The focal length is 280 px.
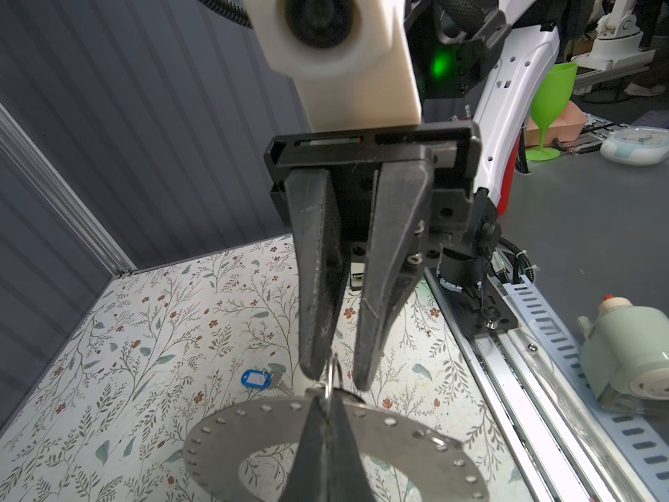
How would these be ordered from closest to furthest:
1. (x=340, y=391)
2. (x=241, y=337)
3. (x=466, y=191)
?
(x=340, y=391) < (x=466, y=191) < (x=241, y=337)

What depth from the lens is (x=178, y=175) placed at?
0.627 m

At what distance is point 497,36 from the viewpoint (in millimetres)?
201

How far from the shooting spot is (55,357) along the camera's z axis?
1.758 ft

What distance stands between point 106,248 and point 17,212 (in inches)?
7.24

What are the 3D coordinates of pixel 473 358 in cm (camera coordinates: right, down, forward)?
(17.6, 12.7, 36.5)

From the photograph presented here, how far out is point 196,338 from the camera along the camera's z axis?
1.598 feet

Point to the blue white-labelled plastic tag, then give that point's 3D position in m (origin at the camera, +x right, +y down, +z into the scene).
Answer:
(256, 377), at (-0.113, 0.171, 0.404)

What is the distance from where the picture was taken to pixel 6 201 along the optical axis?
523 mm

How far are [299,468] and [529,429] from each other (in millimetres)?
340

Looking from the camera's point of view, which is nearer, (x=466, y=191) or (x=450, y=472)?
(x=450, y=472)

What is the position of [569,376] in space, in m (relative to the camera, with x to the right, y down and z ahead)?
(0.264, 0.132, 0.326)

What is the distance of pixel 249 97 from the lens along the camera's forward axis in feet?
1.816

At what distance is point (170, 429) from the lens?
375 millimetres

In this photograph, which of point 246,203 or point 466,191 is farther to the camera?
point 246,203

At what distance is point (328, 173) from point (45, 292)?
748 mm

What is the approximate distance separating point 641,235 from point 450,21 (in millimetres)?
483

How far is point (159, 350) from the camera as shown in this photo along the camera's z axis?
0.483 metres
